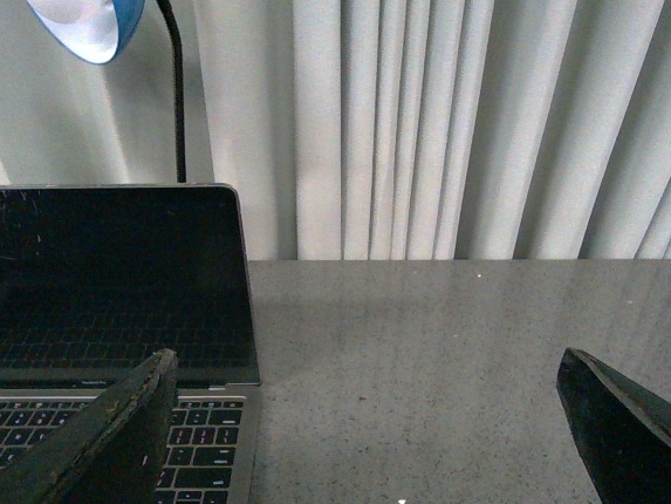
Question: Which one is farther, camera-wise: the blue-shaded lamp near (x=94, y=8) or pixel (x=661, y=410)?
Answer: The blue-shaded lamp near (x=94, y=8) is farther.

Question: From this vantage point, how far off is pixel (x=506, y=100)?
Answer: About 547 millimetres.

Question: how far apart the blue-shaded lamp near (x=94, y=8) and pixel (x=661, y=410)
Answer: That's roughly 427 millimetres.

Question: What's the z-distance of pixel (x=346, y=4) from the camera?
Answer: I'd say 462 millimetres.

